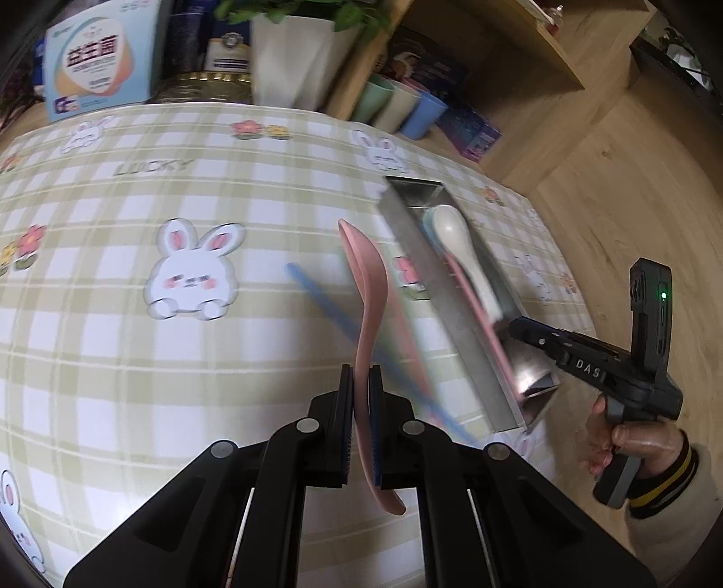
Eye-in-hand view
closer one? the surface at (544, 131) / the pink spoon at pixel (366, 290)
Answer:
pink spoon at pixel (366, 290)
How far away from the viewer does the checked tablecloth at pixel (136, 362) sit, in cm? Just the number.
Answer:
13.7
Estimate how far from the lens the surface at (205, 328) is. [cm] Just the number.
Answer:
17.1
